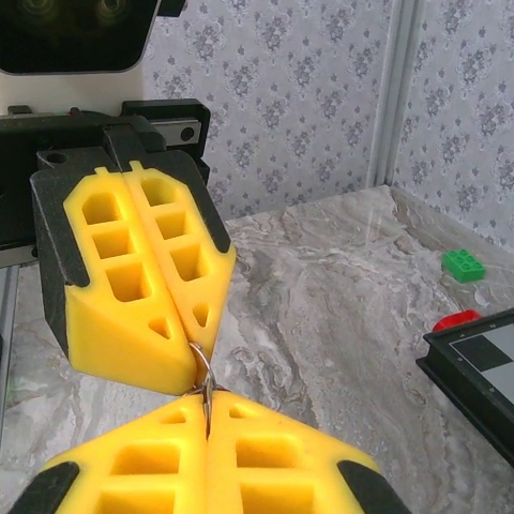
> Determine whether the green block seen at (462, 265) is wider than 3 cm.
Yes.
